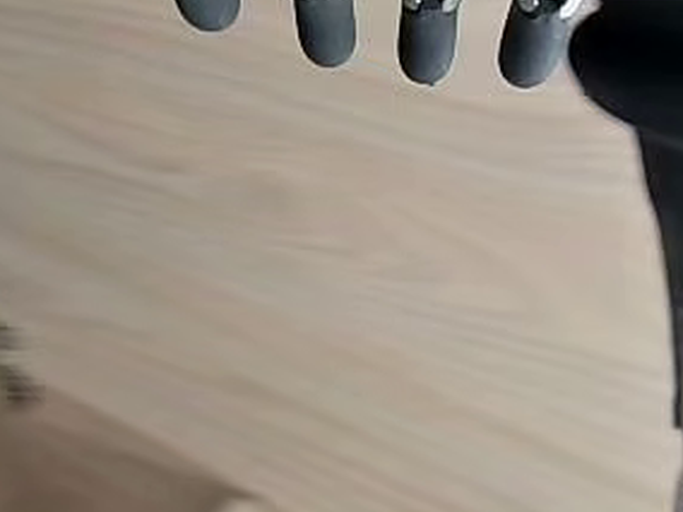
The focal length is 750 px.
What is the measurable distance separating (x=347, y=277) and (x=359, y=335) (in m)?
0.036

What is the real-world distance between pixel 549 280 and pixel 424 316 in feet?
0.242

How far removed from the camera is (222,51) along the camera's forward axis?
0.427m

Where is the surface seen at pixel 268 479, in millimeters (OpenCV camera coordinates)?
(-49, 150, 507)

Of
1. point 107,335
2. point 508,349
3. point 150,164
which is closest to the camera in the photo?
point 508,349

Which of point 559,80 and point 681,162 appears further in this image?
point 559,80

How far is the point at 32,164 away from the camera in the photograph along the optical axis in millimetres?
525

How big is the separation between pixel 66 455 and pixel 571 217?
1.475ft

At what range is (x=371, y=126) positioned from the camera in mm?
396

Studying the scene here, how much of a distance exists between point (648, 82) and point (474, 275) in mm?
333

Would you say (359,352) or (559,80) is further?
(359,352)

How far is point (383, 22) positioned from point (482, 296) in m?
0.149

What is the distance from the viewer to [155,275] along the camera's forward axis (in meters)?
0.501

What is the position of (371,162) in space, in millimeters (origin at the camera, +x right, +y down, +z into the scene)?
(16, -50, 402)

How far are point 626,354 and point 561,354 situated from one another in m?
0.032

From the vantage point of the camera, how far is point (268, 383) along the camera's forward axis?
48.3cm

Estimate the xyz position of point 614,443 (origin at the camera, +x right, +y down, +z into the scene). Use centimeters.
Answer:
(14.0, 9.6, 38.1)

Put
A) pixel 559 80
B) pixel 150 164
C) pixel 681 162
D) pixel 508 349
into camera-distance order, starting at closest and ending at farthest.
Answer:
pixel 681 162 → pixel 559 80 → pixel 508 349 → pixel 150 164

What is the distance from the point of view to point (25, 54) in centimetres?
49.9

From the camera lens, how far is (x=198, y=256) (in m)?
0.479

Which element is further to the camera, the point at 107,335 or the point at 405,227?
the point at 107,335

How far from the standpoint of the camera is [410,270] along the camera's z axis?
410 mm

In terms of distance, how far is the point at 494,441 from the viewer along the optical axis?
41.5 cm
